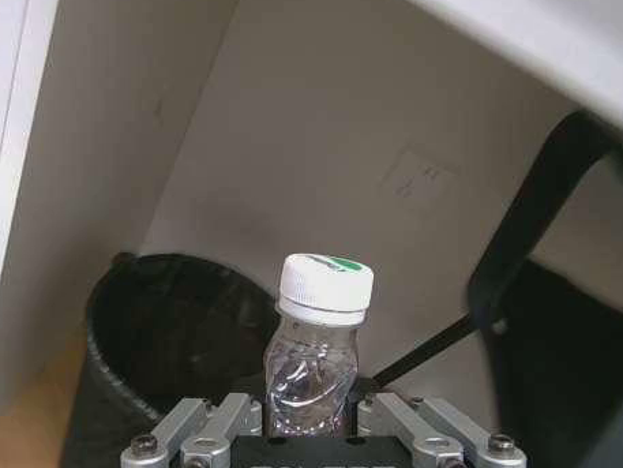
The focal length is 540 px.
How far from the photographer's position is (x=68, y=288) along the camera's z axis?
608mm

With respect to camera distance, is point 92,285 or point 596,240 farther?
point 596,240

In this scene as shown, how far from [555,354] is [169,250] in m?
0.623

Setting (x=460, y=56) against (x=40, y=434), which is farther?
(x=460, y=56)

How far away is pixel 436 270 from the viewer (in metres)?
0.866

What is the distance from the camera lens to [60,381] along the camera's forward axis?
0.648m

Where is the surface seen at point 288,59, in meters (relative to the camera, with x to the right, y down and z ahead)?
(-0.033, -0.238, 0.747)

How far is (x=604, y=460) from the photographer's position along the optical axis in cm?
33.2

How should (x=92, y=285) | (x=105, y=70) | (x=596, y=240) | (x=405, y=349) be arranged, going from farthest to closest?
(x=405, y=349) > (x=596, y=240) > (x=92, y=285) > (x=105, y=70)

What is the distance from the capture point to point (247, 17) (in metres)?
0.729

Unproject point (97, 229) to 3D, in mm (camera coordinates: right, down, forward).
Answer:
(-249, -5, 608)

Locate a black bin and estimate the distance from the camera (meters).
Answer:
(175, 332), 0.607 meters

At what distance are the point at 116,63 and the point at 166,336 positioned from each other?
1.005 ft

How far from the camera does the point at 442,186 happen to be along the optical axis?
802 millimetres

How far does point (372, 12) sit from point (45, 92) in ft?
1.577

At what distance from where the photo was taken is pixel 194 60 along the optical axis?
0.659 meters

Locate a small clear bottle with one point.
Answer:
(316, 345)

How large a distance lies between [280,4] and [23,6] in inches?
17.94

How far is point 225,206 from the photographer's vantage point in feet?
2.816
